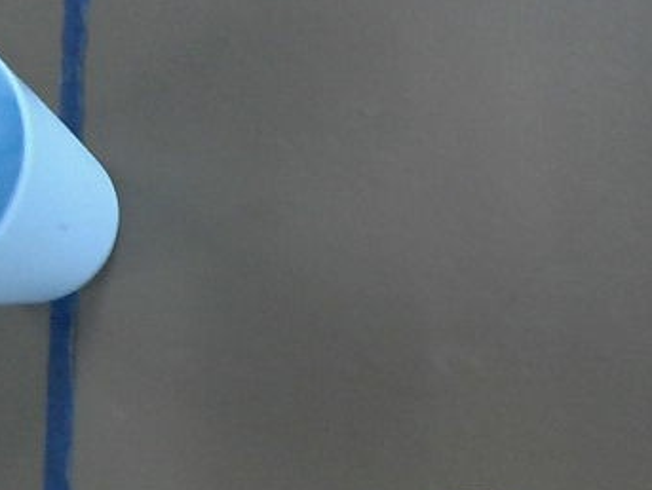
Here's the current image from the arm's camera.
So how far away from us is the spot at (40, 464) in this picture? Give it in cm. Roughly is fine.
Roughly 31 centimeters from the viewpoint.
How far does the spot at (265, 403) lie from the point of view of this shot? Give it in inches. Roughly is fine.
12 inches or so.
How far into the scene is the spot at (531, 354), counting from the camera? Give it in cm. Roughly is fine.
It's 29 centimeters away.
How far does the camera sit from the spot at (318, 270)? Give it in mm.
Looks like 309 millimeters.
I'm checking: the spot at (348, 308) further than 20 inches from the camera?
no
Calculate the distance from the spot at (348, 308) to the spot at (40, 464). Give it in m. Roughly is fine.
About 0.12 meters apart.
